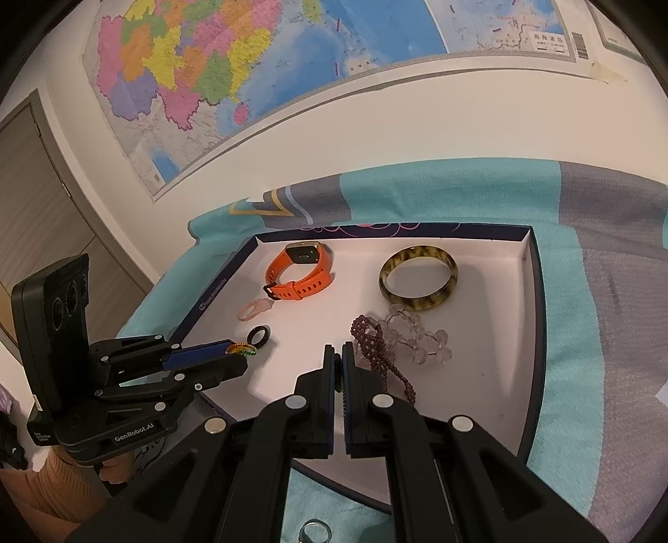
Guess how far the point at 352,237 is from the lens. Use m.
About 0.235 m.
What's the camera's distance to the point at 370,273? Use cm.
About 21.6 cm.
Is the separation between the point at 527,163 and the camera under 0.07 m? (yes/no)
No.
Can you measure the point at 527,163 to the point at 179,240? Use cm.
About 86.1 cm.
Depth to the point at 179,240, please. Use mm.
About 696 mm.
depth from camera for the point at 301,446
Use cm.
About 6.6 cm.
